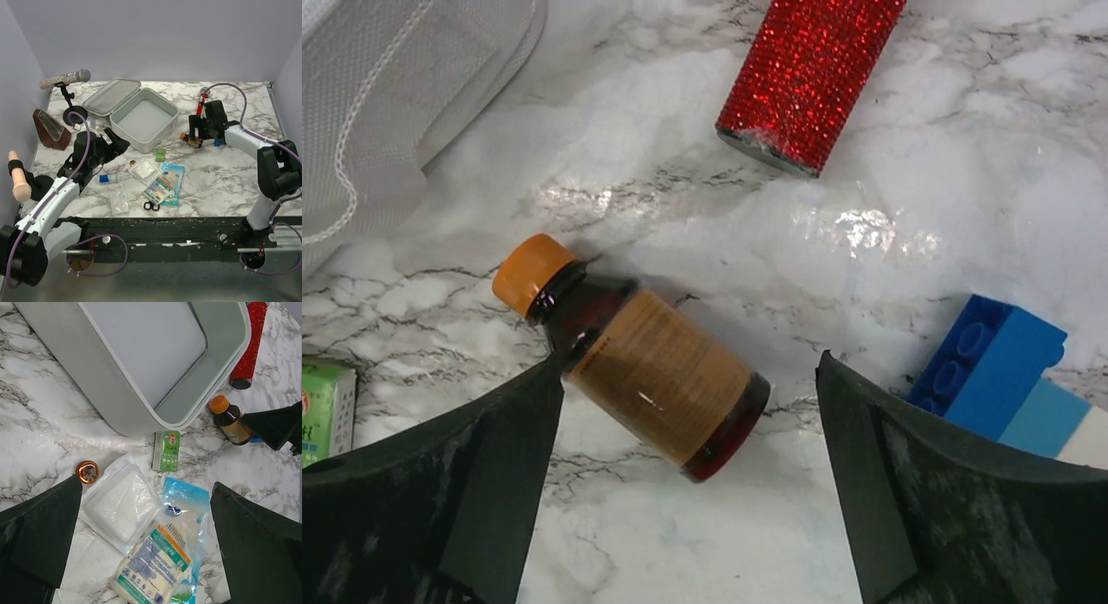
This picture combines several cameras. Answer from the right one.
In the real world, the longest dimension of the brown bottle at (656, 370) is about 9.9 cm.
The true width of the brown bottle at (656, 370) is 4.0 cm.
